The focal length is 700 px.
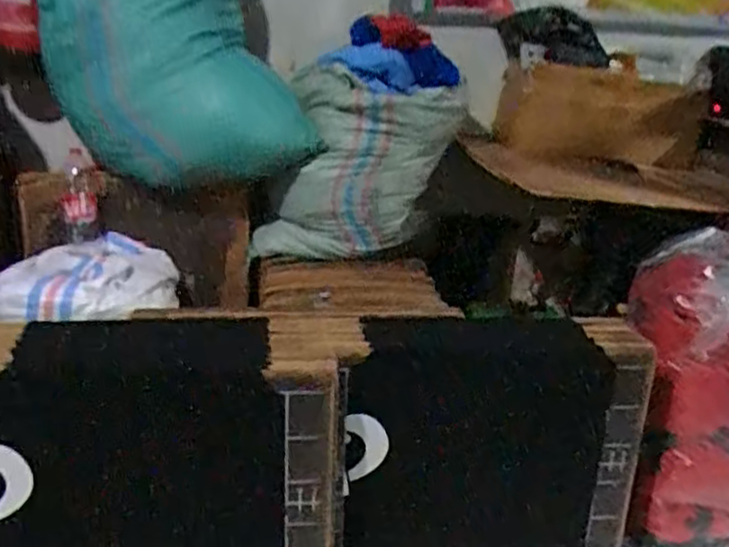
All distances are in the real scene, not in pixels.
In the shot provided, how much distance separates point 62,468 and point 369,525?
707 millimetres

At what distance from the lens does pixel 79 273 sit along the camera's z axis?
1.724 m

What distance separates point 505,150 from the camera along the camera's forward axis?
2008 mm

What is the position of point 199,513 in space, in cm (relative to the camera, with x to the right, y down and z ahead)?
(-35.9, 52.2, 151.5)

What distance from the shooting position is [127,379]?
1.383 meters

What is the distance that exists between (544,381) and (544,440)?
6.51 inches

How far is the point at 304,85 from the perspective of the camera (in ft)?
5.794

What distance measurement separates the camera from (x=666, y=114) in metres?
2.166

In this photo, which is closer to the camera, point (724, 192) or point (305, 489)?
point (305, 489)

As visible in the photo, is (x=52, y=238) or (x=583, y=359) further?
(x=52, y=238)

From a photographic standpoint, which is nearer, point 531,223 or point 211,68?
point 211,68

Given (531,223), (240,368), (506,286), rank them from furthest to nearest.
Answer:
(506,286), (531,223), (240,368)

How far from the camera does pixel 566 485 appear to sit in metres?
1.723

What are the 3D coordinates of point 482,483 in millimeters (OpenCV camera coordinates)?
(293, 519, 1722)

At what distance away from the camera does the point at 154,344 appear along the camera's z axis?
1.377m

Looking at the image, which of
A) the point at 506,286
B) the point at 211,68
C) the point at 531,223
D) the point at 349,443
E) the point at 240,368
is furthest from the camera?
the point at 506,286

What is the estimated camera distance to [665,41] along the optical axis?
7.655 feet

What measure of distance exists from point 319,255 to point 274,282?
15.1 centimetres

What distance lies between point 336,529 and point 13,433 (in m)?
0.718

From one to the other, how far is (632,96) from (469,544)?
141.0cm

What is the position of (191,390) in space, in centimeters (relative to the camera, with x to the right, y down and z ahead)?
(-35.4, 24.0, 142.5)

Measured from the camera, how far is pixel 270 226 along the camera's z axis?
1921 millimetres

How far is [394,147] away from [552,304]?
69.8 cm
